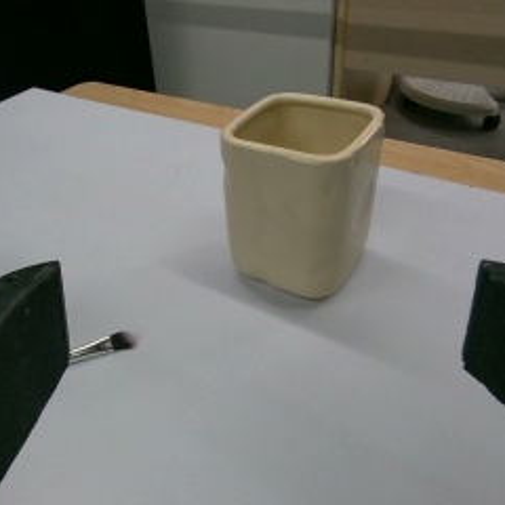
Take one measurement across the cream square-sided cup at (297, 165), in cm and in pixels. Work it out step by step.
Physical size: about 12.9 cm
Edges: (280, 289), (307, 96)
Size in pixels = sqrt((307 - 280)^2 + (289 - 96)^2) = 195 px
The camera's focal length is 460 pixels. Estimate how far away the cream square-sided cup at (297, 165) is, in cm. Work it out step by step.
Distance = focal length * physical size / size in pixels = 460 * 12.9 / 195 = 30.4 cm
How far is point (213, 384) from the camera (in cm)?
26.2
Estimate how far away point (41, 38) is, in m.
1.464
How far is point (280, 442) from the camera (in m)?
0.232
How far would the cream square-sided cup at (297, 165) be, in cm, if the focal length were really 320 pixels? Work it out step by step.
Distance = focal length * physical size / size in pixels = 320 * 12.9 / 195 = 21.2 cm
